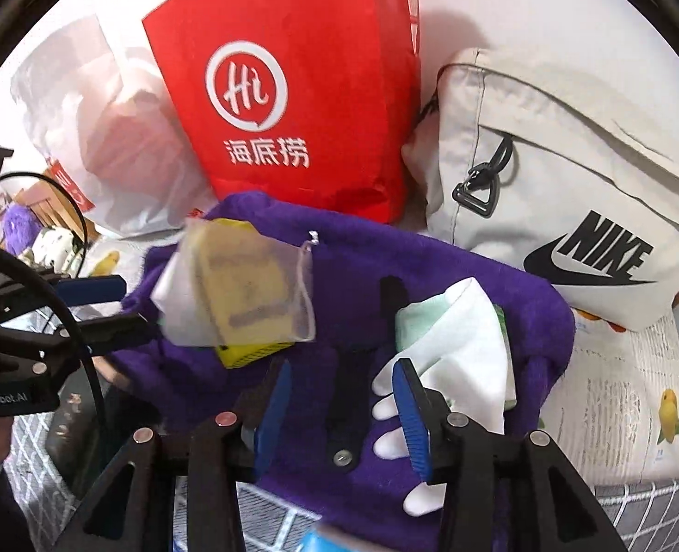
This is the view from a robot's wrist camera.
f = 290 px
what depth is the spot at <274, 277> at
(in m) roughly 0.213 m
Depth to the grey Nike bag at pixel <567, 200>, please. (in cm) roughly 14.8 cm
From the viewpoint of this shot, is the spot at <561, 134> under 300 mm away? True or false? true
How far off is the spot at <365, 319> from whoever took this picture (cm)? roughly 22.1 cm
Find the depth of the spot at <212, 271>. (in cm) roughly 18.6 cm
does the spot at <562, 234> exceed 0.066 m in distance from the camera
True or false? true
